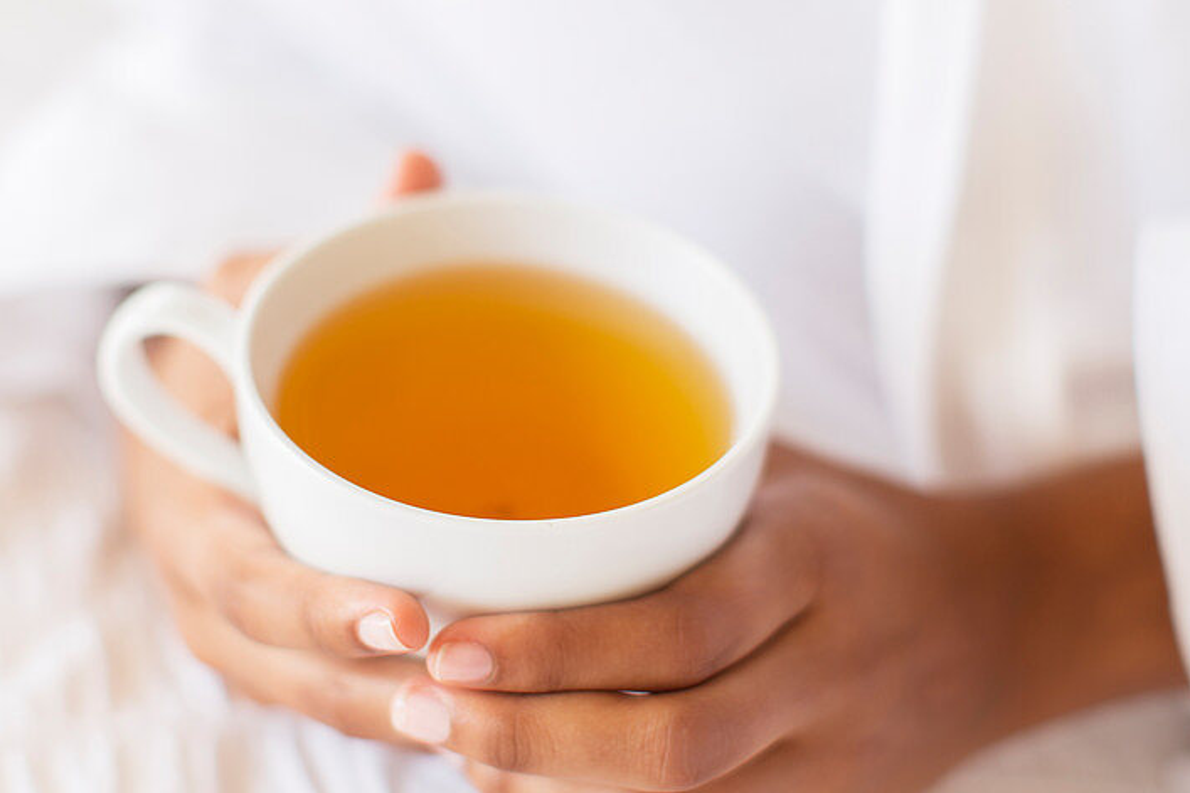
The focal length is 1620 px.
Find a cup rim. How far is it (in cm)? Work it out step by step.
Pixel: (525, 202)
Edges: (243, 324), (780, 366)
Size in pixels = √((780 − 243)² + (366 − 324)²) = 539 px
Physical size ≈ 10.0 cm
Depth = focal length × physical size ÷ size in pixels = 1620 × 10.0 ÷ 539 = 30.1 cm
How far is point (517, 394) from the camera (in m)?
0.34
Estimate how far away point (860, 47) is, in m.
0.40
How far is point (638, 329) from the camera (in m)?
0.33
